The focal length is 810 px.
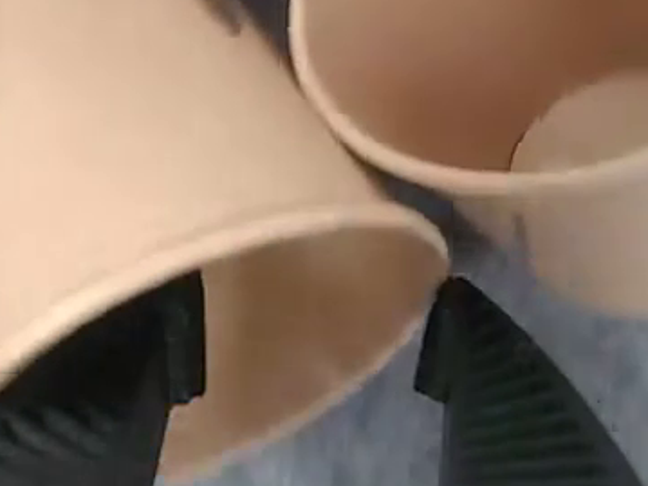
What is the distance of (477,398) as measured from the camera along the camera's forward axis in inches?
4.20

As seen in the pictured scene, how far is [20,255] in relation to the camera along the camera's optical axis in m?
0.102

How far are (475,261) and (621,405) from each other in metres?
0.046

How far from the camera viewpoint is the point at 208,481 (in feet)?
0.569

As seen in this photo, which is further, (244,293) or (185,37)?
(244,293)

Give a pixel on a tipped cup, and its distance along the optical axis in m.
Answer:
(91, 100), 0.110 m

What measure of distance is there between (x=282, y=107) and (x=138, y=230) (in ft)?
0.106

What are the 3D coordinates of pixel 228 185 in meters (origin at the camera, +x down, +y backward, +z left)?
(-0.007, -0.102, 0.012)

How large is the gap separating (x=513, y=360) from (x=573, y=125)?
0.278 ft

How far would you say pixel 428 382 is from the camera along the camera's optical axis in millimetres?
126

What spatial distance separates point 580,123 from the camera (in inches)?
7.14

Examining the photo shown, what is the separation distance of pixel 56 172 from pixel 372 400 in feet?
0.322

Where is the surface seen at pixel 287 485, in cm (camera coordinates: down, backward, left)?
(5.1, -17.7, 0.8)

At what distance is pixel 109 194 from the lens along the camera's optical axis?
10.2cm

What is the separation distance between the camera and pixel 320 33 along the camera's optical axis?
0.409 feet

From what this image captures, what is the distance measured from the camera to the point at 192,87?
0.369ft

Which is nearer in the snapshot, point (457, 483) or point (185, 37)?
point (457, 483)

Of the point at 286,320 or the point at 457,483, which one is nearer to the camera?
the point at 457,483
